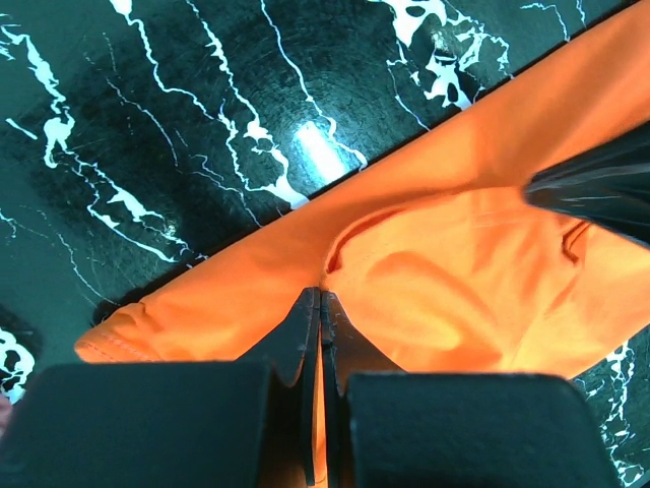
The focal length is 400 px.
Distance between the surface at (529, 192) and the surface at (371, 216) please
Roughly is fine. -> 8 centimetres
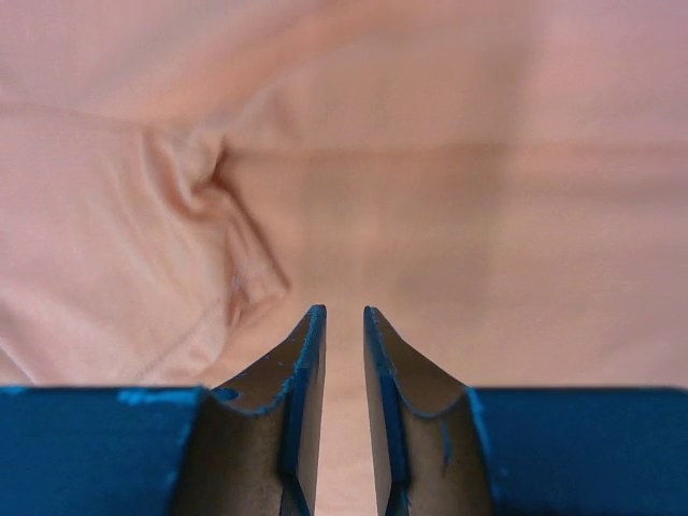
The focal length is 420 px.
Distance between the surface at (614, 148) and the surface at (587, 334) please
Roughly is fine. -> 7 centimetres
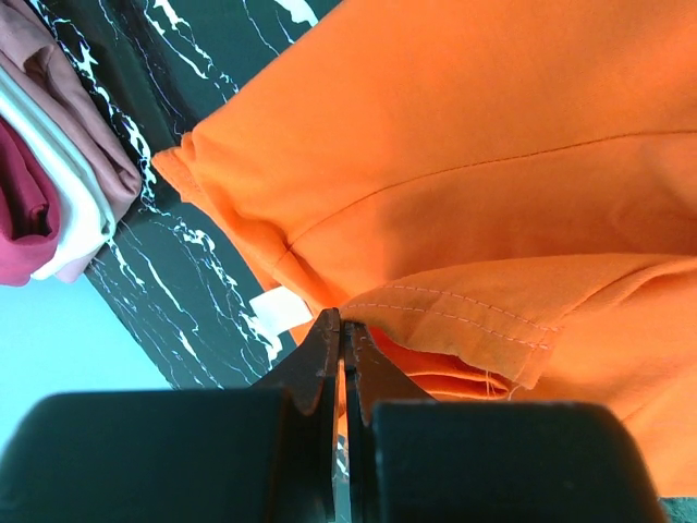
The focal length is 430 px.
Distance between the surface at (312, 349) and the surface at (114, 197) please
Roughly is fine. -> 23 centimetres
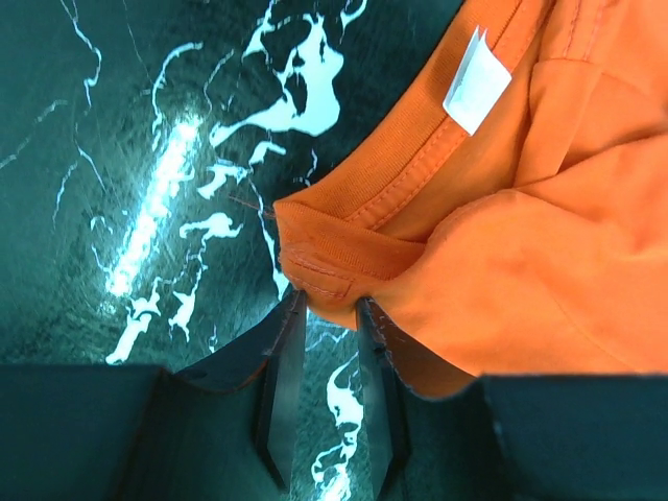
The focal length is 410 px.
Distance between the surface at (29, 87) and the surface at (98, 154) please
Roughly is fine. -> 3 centimetres
